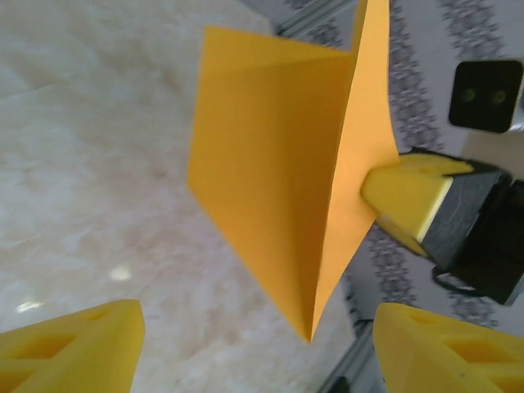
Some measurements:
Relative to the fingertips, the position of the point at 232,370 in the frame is lower.
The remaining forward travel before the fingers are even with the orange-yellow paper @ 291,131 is 4.0 inches.
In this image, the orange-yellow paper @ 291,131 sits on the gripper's right.
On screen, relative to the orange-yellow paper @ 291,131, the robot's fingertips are lower.
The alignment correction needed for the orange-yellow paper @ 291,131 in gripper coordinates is 0.7 inches to the right and 1.1 inches up.
